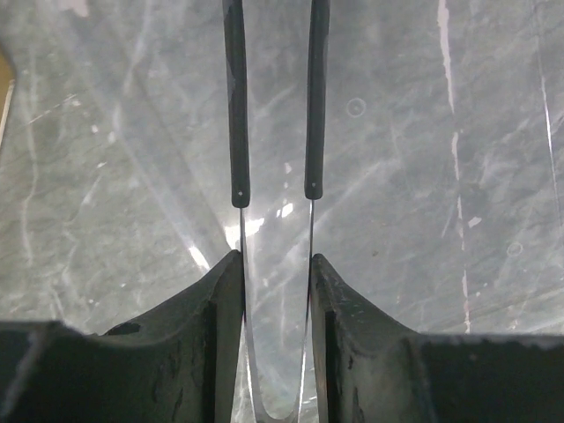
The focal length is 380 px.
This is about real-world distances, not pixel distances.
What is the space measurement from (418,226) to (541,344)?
223 millimetres

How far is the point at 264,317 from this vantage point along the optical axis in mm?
273

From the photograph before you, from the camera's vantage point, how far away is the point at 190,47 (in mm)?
200

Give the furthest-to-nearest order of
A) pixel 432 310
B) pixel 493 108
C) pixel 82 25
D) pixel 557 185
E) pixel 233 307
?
pixel 432 310 > pixel 557 185 > pixel 493 108 > pixel 82 25 > pixel 233 307

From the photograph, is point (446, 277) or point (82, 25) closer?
point (82, 25)

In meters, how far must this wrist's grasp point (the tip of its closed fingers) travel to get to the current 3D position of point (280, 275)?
0.112

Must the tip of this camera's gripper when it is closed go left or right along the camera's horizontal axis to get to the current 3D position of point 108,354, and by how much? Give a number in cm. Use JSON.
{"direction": "left", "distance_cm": 1.8}

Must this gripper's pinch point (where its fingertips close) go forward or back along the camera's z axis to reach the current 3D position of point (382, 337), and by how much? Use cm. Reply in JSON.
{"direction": "back", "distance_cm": 8.0}

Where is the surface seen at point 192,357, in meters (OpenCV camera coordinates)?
(-0.016, 0.027, 0.069)

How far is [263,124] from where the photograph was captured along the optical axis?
0.712 feet

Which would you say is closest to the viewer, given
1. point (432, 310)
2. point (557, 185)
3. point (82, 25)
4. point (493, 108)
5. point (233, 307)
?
point (233, 307)

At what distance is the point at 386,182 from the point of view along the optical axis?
0.233 metres

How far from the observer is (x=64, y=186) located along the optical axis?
0.751 feet

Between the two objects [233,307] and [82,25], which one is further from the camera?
[82,25]

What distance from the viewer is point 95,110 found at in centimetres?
21.2

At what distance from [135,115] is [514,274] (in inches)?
10.66

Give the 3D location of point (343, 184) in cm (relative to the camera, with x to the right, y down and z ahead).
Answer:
(3.8, -1.6, 23.3)

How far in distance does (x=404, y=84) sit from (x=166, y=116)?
5.25 inches

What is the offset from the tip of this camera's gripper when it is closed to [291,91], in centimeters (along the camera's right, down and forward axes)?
(0.6, -8.5, 6.0)

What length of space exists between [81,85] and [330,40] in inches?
5.32

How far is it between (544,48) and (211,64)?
182 mm

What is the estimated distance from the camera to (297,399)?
0.309m

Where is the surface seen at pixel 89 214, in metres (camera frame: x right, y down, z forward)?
(-0.118, 0.002, 0.237)

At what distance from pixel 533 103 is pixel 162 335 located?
0.238 meters

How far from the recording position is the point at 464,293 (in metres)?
0.270

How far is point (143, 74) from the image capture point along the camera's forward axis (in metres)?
0.204

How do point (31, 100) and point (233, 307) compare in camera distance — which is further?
point (31, 100)
